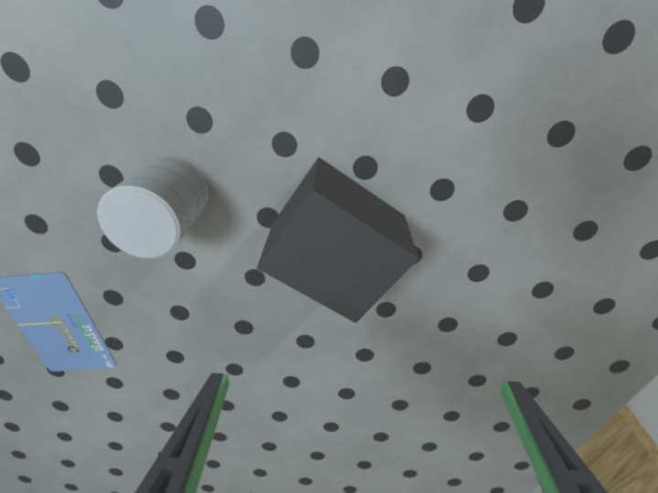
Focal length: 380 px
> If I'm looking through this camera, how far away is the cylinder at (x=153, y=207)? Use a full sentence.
In camera coordinates, the cylinder at (x=153, y=207) has a depth of 0.163 metres.
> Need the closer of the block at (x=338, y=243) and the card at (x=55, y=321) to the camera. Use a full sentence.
Comparing the block at (x=338, y=243) and the card at (x=55, y=321), the smaller distance from the camera belongs to the block.
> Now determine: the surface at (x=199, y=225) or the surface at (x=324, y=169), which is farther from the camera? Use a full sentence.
Out of the surface at (x=199, y=225) and the surface at (x=324, y=169), the one further from the camera is the surface at (x=199, y=225).
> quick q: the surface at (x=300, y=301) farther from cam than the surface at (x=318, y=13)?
Yes.
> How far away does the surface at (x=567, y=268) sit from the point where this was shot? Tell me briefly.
The depth of the surface at (x=567, y=268) is 0.224 metres.
